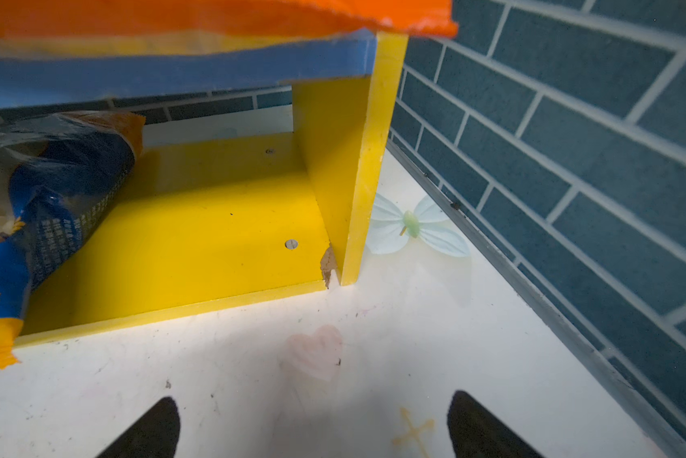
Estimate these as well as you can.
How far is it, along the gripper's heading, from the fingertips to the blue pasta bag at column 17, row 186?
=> 10.3 cm forward.
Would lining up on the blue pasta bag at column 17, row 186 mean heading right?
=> no
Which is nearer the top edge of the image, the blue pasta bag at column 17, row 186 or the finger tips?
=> The blue pasta bag at column 17, row 186.
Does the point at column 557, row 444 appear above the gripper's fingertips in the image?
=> No.
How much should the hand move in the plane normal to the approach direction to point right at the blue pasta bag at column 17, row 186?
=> 17.3 cm left; 4.6 cm up.
